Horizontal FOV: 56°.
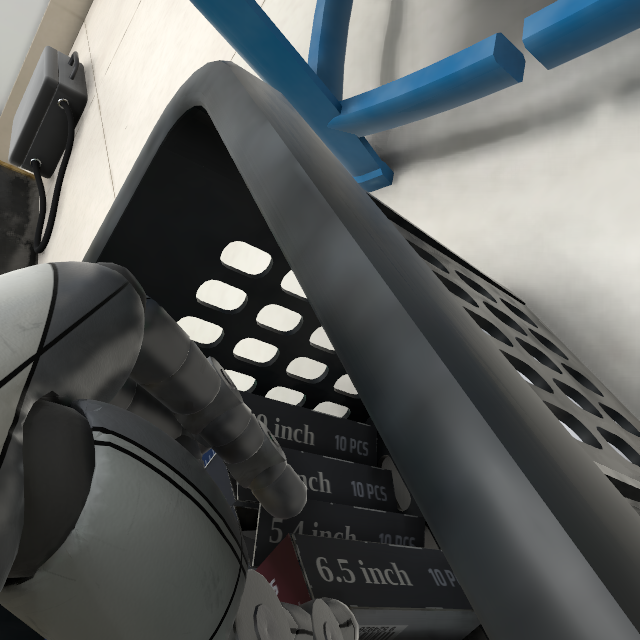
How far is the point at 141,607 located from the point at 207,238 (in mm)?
153

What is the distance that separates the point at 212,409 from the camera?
17.2cm

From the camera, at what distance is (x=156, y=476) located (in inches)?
3.38

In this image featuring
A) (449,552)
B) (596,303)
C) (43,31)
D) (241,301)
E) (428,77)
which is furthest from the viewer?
(43,31)

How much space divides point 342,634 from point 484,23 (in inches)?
12.59

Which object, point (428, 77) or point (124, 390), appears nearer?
point (124, 390)

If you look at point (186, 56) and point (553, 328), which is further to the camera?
point (186, 56)

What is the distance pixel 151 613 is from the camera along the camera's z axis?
0.08m

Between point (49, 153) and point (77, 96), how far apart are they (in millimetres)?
133

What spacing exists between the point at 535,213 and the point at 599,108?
5.1 centimetres

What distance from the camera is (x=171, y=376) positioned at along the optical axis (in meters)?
0.15

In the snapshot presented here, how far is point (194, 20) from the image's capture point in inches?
31.10

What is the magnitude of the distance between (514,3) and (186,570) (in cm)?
33.7

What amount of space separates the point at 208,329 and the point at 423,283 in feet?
1.35

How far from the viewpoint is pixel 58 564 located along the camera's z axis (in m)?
0.08

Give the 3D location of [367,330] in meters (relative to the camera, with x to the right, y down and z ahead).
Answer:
(0.007, 0.001, 0.086)

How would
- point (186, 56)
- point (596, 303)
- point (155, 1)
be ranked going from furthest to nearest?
point (155, 1), point (186, 56), point (596, 303)

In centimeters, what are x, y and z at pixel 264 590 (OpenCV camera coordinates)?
(-1.1, 5.1, 11.4)

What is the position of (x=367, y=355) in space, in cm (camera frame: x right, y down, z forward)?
(0.7, 0.5, 8.4)

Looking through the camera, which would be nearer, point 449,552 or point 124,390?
point 449,552

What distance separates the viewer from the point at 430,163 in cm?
33.7

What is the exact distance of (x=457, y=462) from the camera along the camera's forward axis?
67 millimetres

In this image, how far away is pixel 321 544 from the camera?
195 mm
